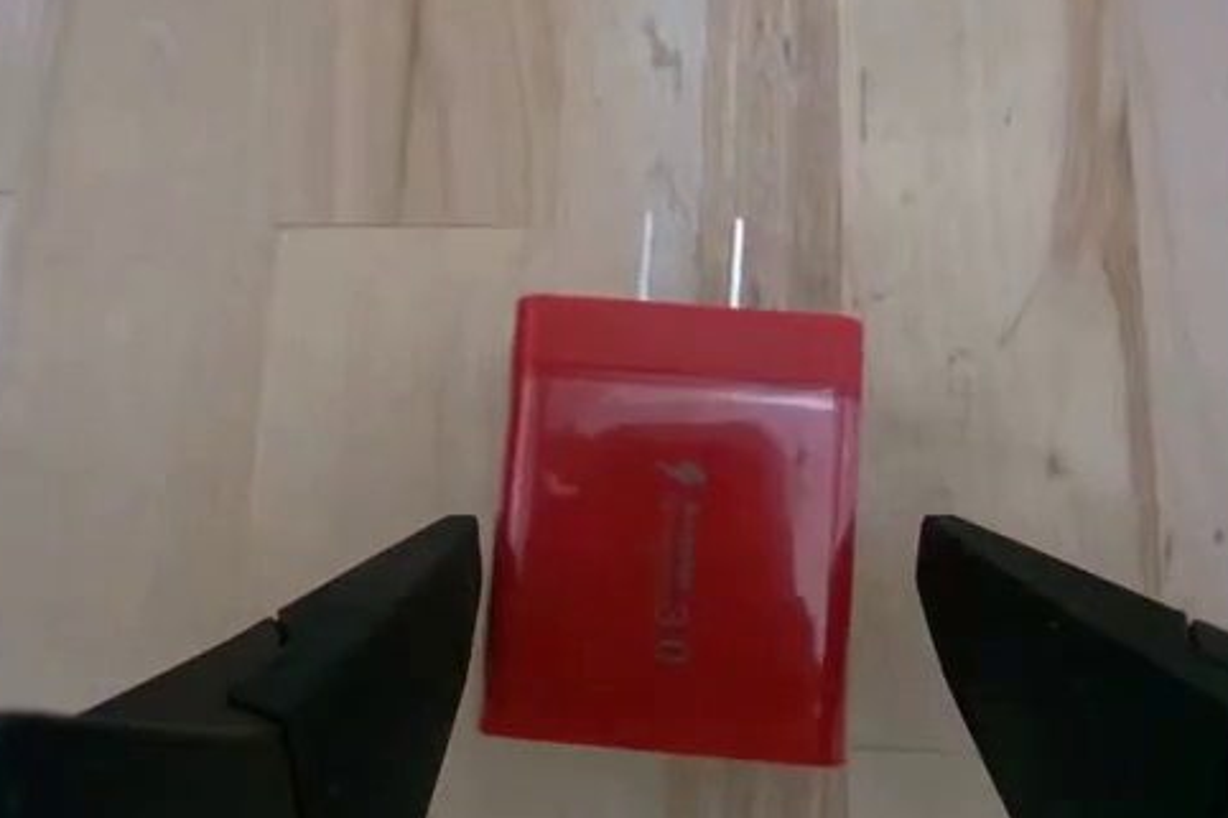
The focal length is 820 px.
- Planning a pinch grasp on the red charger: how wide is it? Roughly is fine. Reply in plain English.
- 42mm, roughly.
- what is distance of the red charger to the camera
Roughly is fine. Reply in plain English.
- 97mm or so.
